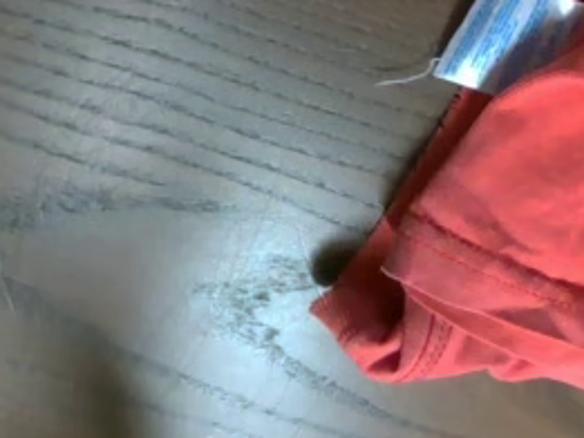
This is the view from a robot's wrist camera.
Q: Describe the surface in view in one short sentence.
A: It is a greyish surface with a dark wood-grain pattern.
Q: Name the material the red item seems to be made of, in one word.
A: Fabric
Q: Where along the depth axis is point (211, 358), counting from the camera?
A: 9.8 in
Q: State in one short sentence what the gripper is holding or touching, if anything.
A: No gripper is clearly visible, so nothing can be seen being held or touched.
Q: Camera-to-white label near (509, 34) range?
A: 7.6 in
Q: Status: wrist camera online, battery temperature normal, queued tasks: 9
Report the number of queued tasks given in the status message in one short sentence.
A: There are 9 queued tasks.
